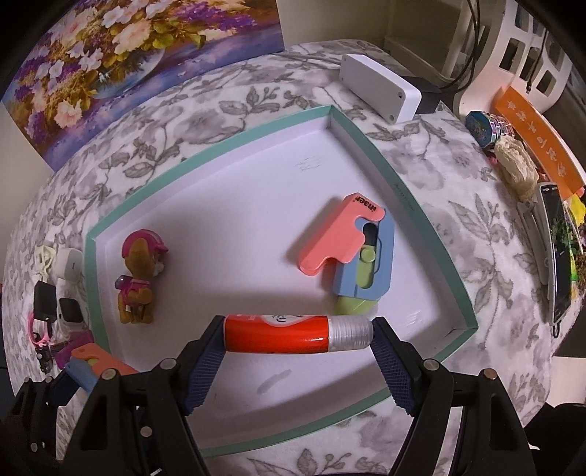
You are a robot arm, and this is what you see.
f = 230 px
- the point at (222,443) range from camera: 12.5 centimeters
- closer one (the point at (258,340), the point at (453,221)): The point at (258,340)
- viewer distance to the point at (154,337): 15.6 centimeters
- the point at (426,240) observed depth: 14.7 centimeters
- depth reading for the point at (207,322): 15.7 centimeters
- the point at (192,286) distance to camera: 16.5 centimeters
